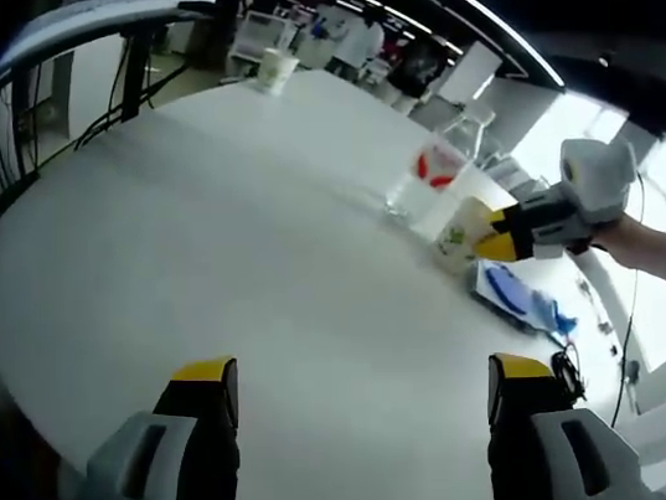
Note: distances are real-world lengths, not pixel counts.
The segment joining the point at (510, 200) and the point at (262, 395) has a length of 119.4 centimetres.
Judging by eye, the point at (445, 416) is 16.1 centimetres from the camera.
The depth gap between the point at (314, 225) and the farther point at (289, 117) is 14.8 centimetres.
